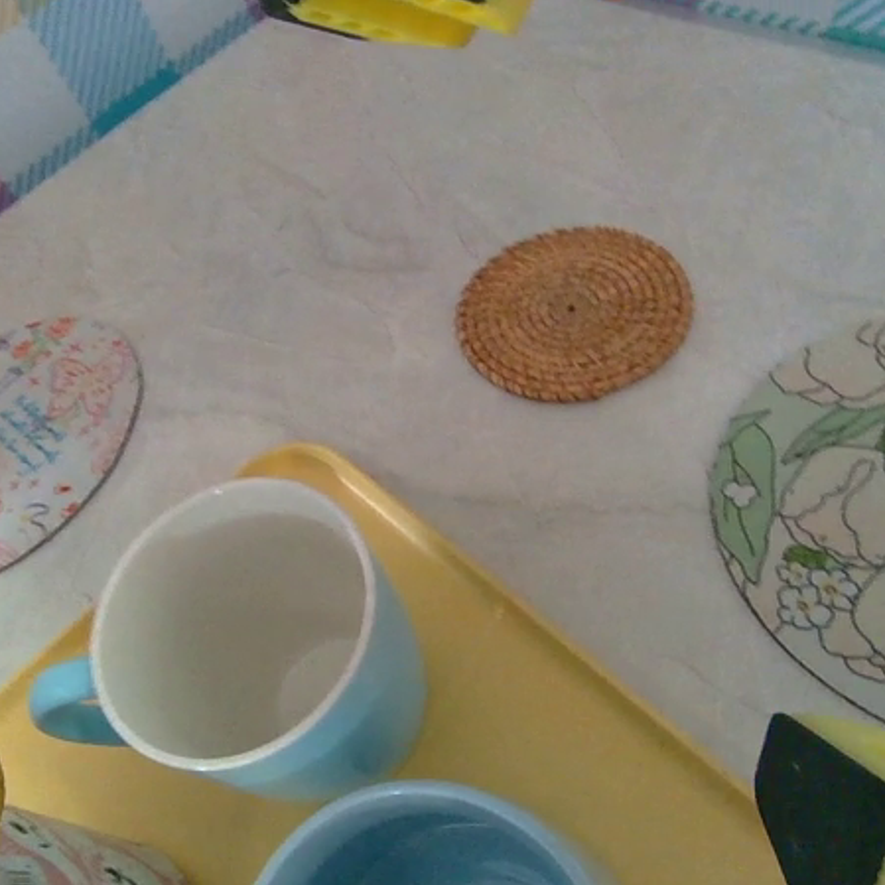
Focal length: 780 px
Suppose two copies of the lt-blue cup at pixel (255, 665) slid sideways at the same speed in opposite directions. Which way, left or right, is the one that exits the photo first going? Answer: left
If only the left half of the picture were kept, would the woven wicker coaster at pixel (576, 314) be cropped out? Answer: yes
